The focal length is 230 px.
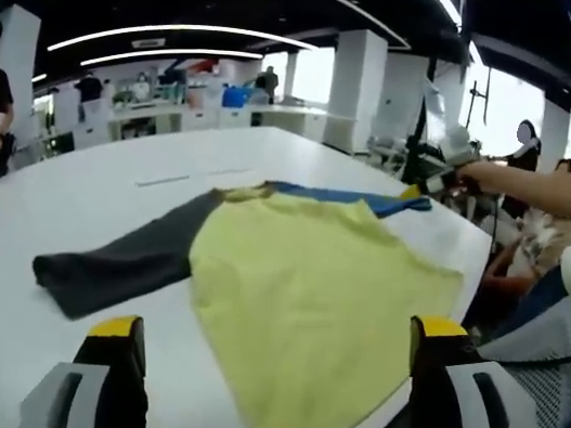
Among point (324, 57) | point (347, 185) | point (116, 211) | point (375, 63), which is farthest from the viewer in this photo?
point (324, 57)

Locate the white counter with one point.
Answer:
[50, 200]

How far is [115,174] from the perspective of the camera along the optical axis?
0.485 meters

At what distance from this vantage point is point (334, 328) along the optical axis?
217 millimetres

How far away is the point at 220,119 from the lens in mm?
2241

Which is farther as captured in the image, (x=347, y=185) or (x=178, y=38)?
(x=178, y=38)

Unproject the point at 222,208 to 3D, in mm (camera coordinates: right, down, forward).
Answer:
(-110, -10, 394)

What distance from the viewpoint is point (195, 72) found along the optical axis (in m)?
4.907

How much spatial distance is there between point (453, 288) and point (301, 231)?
0.270 metres

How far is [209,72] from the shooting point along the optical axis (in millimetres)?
5094

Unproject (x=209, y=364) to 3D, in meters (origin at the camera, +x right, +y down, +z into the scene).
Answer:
(-0.068, 0.137, 0.169)

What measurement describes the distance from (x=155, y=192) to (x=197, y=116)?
2.032 meters

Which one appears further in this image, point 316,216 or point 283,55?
point 283,55

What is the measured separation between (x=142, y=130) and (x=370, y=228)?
16.104ft

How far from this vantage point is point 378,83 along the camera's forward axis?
352.9cm

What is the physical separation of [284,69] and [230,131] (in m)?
5.316

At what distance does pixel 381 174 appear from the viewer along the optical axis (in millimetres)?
718

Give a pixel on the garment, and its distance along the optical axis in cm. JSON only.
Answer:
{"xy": [310, 282], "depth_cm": 27.5}

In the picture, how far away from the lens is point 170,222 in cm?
33.7
